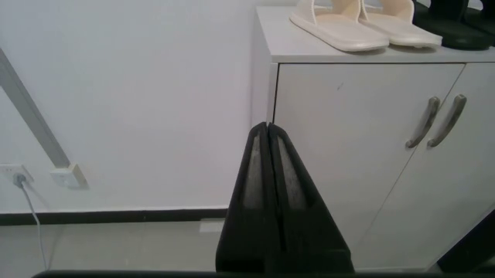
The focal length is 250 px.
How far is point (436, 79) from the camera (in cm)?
28.8
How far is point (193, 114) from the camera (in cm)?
57.8
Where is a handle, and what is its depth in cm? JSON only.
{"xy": [461, 100], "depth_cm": 30.1}
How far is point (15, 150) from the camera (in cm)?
61.7
